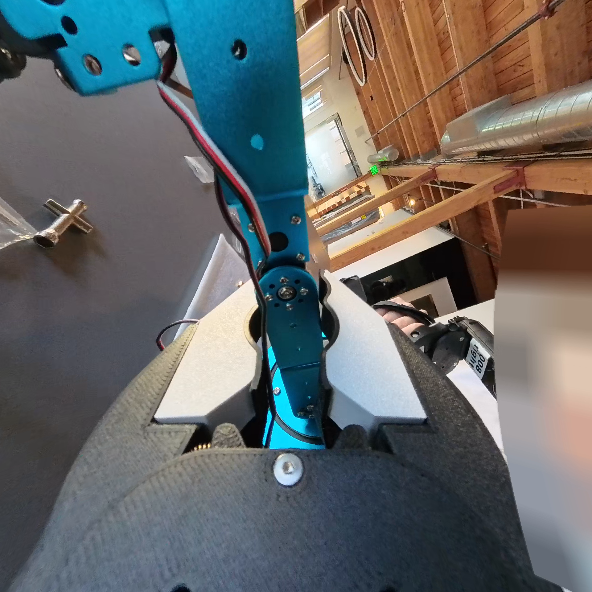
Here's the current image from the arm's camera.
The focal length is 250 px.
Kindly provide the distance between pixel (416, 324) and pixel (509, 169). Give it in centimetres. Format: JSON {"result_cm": 340.8}
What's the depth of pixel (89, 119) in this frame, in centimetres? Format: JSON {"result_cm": 22.2}
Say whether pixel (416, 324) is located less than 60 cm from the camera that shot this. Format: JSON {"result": true}
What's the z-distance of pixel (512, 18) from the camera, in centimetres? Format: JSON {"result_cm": 254.0}
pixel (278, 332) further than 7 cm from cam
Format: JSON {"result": true}
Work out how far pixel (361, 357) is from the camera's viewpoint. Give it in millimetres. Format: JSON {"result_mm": 80}
